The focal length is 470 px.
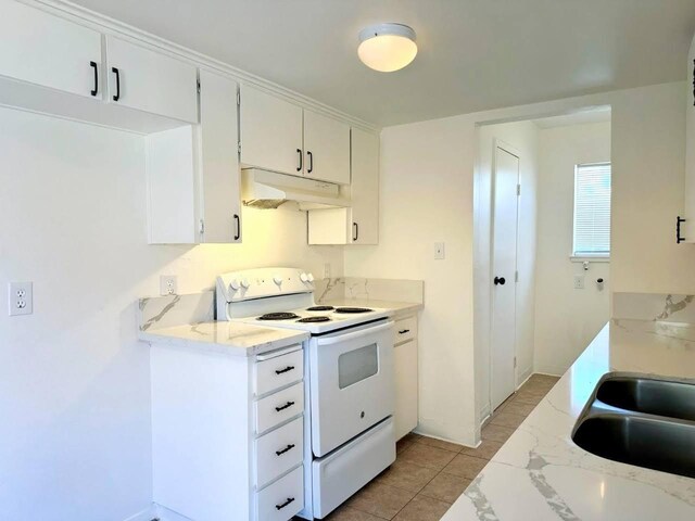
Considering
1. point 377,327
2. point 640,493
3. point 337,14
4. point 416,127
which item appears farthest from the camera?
point 416,127

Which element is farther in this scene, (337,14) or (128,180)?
(128,180)

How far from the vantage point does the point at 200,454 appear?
208cm

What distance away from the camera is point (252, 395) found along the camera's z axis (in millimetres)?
1922

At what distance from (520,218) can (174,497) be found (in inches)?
133

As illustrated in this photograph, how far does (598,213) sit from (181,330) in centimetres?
381

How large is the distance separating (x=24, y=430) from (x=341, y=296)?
2.13 metres

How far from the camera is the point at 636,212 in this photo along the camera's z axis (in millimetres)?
2533

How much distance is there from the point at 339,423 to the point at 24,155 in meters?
1.79

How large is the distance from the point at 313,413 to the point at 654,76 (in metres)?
2.36

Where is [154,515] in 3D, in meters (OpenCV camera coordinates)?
(-0.94, 1.24, 2.28)

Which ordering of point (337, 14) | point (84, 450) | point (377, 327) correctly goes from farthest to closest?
point (377, 327), point (84, 450), point (337, 14)

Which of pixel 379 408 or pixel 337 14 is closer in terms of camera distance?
pixel 337 14

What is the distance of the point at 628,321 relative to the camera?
2500mm

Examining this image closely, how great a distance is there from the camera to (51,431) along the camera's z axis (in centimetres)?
192

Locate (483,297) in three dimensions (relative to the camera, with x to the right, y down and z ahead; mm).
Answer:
(989, 272, 3408)

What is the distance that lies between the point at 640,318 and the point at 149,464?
2628mm

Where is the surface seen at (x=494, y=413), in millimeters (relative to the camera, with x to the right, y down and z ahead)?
(1152, 1195, 3678)

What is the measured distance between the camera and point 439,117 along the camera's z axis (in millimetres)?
3100

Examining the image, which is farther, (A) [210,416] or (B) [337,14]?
(A) [210,416]

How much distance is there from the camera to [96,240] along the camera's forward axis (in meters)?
2.07

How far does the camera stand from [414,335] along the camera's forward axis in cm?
318

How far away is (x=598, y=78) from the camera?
2.38 metres
